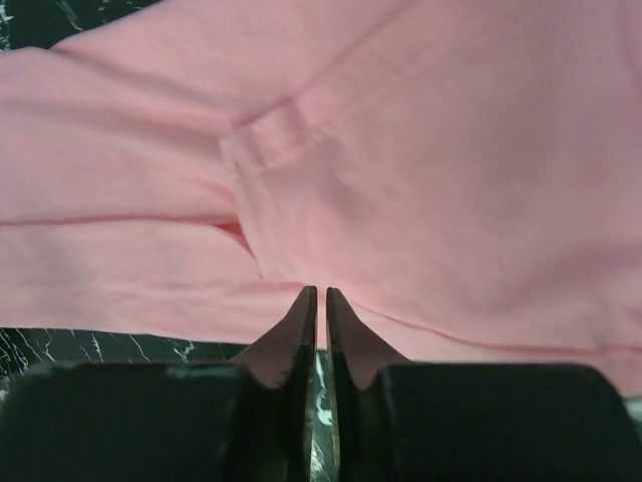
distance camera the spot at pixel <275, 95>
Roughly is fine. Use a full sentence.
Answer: The camera sees the spot at pixel <275, 95> at a depth of 196 millimetres.
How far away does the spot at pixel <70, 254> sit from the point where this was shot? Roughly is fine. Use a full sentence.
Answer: The z-distance from the camera to the spot at pixel <70, 254> is 299 millimetres.
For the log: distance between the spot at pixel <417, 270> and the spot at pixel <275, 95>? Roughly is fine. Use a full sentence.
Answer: The spot at pixel <417, 270> and the spot at pixel <275, 95> sit about 112 millimetres from each other.
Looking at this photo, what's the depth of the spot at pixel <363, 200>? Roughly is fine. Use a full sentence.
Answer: The image puts the spot at pixel <363, 200> at a depth of 201 millimetres.
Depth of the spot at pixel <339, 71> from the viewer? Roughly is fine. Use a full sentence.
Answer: The camera is separated from the spot at pixel <339, 71> by 182 millimetres.
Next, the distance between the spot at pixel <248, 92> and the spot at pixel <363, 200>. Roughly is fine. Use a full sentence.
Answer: The direct distance between the spot at pixel <248, 92> and the spot at pixel <363, 200> works out to 80 millimetres.
